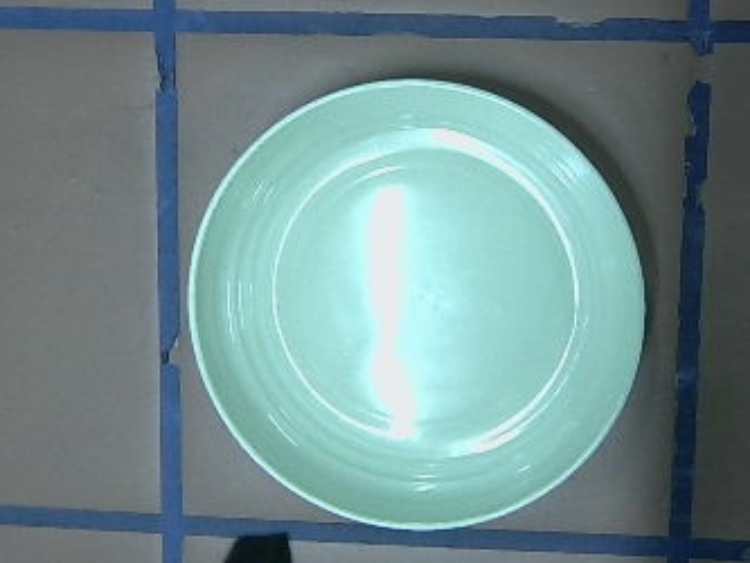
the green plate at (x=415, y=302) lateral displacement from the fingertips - left by 6.2 cm
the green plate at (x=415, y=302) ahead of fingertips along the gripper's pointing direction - 31.9 cm
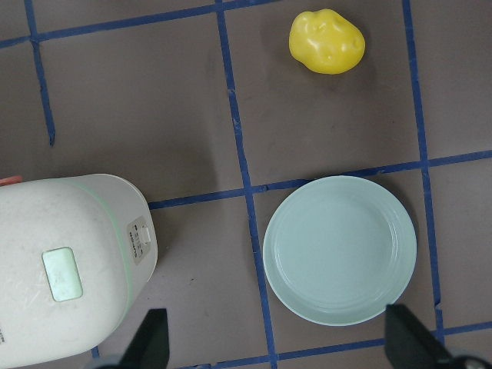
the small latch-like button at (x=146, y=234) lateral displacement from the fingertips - left by 12.9 cm
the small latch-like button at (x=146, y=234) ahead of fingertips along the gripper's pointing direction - 24.8 cm
